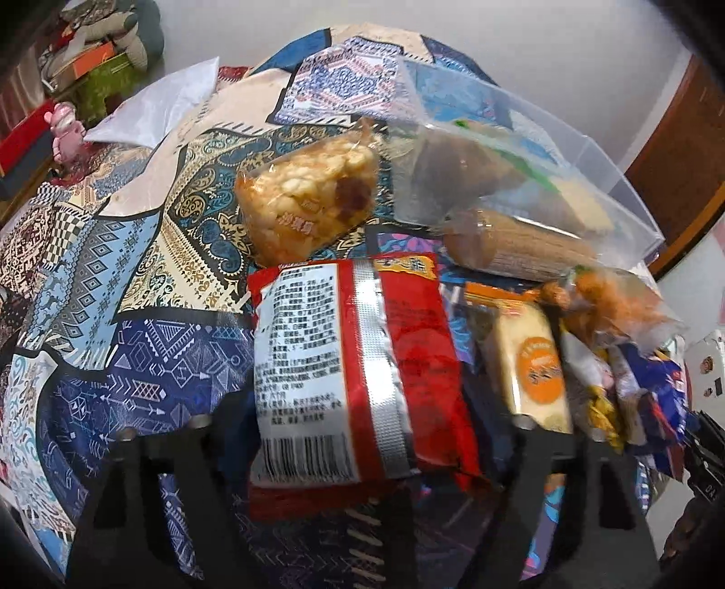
How far into the scene is pixel (x=549, y=432), counting from the camera? [centimeters] Round it. Answer: 6 cm
Please tell me the depth of pixel (x=599, y=316) as seen from the camera. [centimeters] Round it. Answer: 10 cm
What depth would a depth sensor at the camera report for pixel (x=330, y=485)? [centimeters] Round it. Answer: 7 cm
Which sits further from the lens, pixel (x=411, y=202) or pixel (x=392, y=152)? Answer: Pixel (x=392, y=152)
